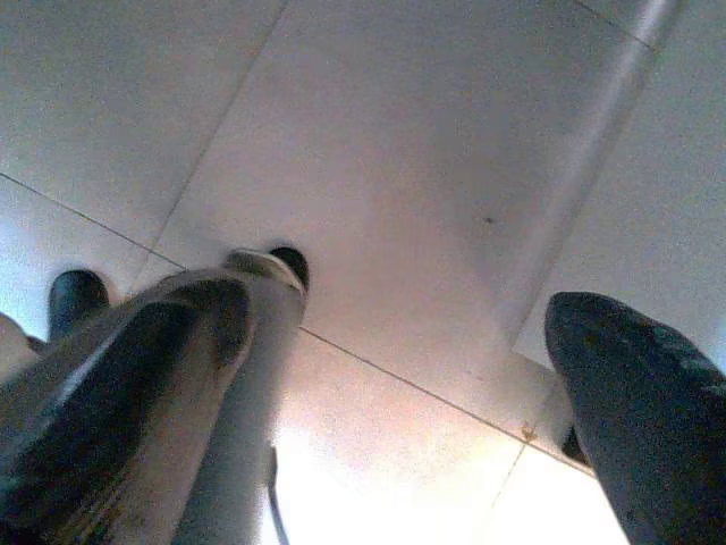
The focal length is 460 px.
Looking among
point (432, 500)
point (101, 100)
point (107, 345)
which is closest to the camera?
point (107, 345)

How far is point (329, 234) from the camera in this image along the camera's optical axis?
606 mm

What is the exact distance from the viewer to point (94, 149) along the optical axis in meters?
0.574

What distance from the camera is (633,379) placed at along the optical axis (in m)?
0.071

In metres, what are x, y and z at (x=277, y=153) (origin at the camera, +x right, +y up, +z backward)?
(-0.111, 0.145, -0.592)

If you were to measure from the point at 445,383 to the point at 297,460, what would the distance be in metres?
0.231

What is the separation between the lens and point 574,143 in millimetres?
623

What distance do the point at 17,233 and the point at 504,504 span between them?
29.57 inches

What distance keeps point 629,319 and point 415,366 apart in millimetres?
574

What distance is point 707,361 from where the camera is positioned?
6.6cm

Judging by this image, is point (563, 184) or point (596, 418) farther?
point (563, 184)

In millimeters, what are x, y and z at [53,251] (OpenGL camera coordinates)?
(-392, 19, -579)

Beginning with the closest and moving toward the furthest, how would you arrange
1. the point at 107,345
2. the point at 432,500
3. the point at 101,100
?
the point at 107,345 → the point at 101,100 → the point at 432,500

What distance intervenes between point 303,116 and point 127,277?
1.007ft

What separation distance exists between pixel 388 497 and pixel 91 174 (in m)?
0.588

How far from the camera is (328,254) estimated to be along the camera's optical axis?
608 millimetres

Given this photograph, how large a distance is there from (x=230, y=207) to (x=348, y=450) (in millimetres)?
367

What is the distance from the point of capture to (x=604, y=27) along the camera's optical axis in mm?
622

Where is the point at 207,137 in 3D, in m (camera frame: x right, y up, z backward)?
(-0.199, 0.164, -0.584)

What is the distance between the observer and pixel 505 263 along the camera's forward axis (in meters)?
0.628

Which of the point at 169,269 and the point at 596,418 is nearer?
the point at 596,418

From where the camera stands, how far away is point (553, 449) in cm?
66.4
